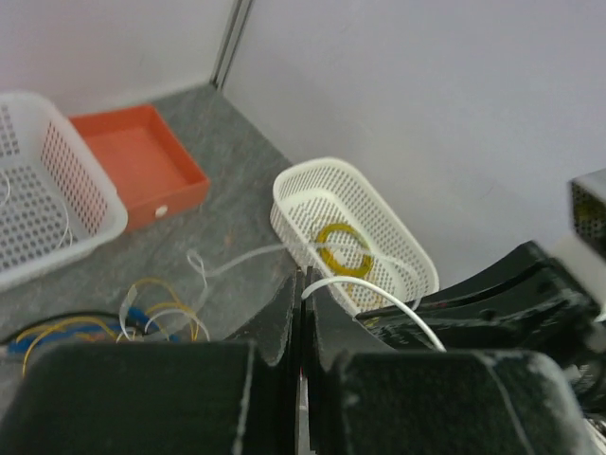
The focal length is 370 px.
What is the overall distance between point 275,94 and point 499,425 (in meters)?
0.876

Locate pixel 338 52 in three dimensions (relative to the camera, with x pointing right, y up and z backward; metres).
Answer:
(0.058, 0.339, -0.710)

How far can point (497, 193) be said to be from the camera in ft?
2.205

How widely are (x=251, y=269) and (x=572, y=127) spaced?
0.559m

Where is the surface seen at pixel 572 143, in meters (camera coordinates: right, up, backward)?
(0.410, 0.132, -0.570)

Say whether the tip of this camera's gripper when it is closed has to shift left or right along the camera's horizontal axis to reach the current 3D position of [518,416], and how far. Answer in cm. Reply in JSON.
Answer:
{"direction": "right", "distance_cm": 1.9}

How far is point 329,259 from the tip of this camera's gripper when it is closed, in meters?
0.586

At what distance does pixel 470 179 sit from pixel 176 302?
556 mm

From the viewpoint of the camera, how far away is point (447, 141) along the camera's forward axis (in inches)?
26.69

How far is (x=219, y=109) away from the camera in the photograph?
83.3 cm

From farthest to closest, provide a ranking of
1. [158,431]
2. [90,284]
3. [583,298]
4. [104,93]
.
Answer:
[104,93]
[90,284]
[583,298]
[158,431]

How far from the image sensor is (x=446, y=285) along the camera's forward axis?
836 millimetres

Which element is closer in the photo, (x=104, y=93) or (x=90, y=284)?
(x=90, y=284)

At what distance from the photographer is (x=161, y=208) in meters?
0.590

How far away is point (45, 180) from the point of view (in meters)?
0.563

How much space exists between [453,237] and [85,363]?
0.801 metres

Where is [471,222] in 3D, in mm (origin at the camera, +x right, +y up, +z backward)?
(321, 13, -729)

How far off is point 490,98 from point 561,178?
6.90 inches

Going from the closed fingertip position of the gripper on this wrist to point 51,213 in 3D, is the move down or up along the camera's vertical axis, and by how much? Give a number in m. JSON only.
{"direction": "up", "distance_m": 0.041}

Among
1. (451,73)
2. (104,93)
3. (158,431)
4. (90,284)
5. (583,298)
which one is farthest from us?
(104,93)

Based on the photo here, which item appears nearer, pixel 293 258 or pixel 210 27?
pixel 293 258

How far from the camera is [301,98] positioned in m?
0.808

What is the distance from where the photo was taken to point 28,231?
0.516 m

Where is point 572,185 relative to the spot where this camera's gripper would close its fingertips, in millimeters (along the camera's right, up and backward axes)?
(154, 44, -63)

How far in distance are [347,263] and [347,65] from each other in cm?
38.8

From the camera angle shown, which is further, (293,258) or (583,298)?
(293,258)

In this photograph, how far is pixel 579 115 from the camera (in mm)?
548
